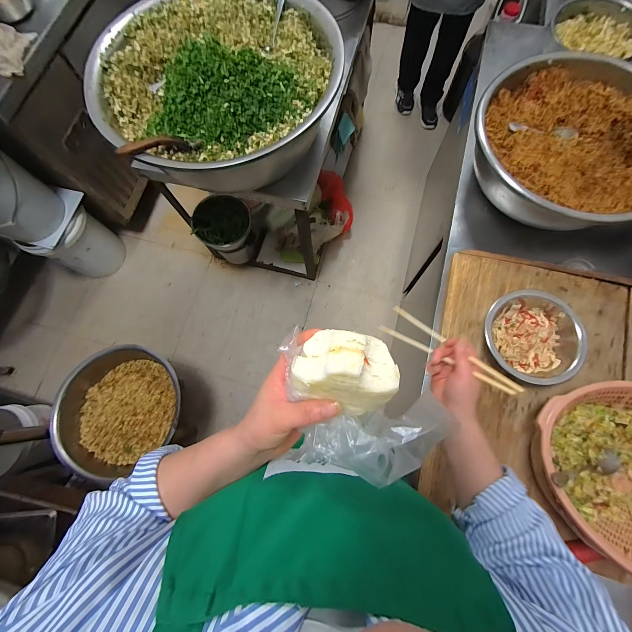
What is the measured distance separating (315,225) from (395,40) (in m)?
1.439

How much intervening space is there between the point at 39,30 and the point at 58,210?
58.5 centimetres

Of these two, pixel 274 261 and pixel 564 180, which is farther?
pixel 274 261

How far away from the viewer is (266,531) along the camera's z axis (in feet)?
0.769

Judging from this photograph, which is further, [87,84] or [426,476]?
[87,84]

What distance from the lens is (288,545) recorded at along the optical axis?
8.73 inches

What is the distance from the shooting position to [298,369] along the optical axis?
0.238 meters

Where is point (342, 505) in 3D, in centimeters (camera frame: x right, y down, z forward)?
(2.4, 16.9, 25.9)

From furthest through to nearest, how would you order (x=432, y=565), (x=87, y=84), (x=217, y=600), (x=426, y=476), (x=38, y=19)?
1. (x=38, y=19)
2. (x=87, y=84)
3. (x=426, y=476)
4. (x=432, y=565)
5. (x=217, y=600)

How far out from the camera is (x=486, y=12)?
1.799 meters

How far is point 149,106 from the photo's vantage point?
2.700 feet

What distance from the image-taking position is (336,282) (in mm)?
1534

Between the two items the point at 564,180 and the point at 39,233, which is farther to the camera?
the point at 39,233

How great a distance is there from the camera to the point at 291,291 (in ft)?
5.012

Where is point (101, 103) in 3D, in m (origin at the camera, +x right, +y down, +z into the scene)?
(-0.564, -0.560, 0.763)

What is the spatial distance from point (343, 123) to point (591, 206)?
972mm

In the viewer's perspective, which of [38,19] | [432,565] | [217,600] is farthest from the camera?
[38,19]

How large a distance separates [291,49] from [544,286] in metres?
0.900

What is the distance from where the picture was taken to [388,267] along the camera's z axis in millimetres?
1547

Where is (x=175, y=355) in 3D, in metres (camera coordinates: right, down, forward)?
(-0.694, 0.195, 1.431)

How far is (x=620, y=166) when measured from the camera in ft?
2.253

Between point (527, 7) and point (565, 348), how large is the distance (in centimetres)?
174.4

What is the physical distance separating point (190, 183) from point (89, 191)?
781 millimetres
